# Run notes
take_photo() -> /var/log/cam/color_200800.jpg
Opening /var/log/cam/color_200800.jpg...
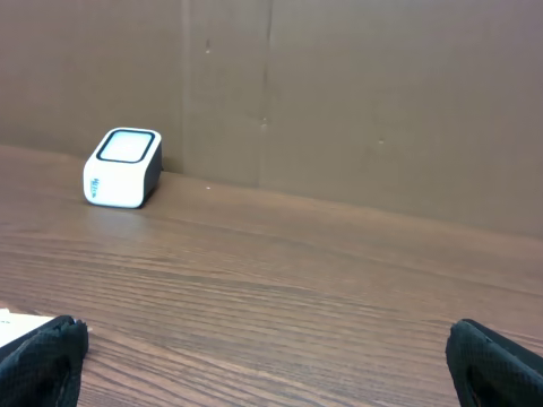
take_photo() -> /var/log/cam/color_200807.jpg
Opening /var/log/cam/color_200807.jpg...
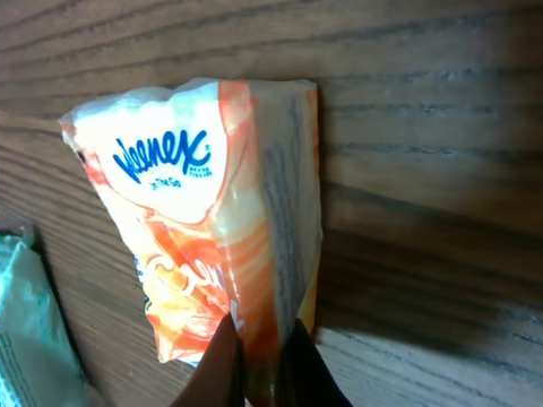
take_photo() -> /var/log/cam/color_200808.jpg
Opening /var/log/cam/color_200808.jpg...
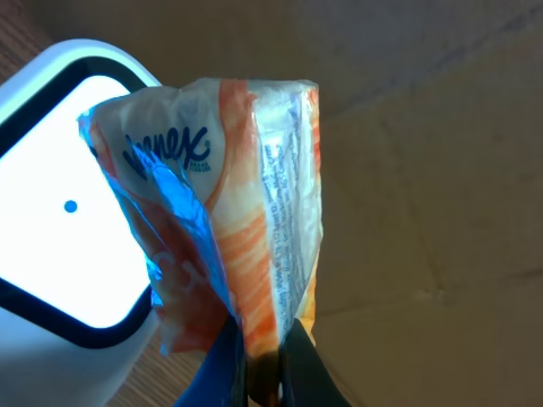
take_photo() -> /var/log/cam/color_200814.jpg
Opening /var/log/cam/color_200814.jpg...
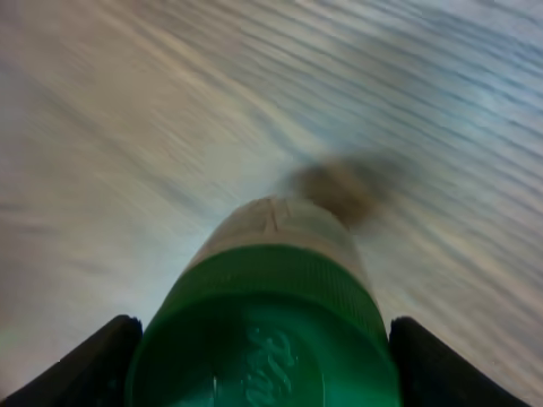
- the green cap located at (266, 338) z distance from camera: 75 millimeters.
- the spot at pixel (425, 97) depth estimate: 175 millimeters.
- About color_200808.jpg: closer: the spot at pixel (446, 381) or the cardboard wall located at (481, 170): The cardboard wall located at (481, 170).
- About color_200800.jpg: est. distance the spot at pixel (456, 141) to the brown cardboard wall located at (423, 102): 79 millimeters.
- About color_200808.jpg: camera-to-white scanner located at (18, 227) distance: 107 millimeters.
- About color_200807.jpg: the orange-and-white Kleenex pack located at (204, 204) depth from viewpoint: 69 millimeters.
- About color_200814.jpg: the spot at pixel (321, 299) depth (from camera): 73 millimeters.
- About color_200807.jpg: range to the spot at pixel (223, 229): 66 millimeters.
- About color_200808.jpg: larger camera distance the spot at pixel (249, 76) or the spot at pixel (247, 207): The spot at pixel (249, 76).
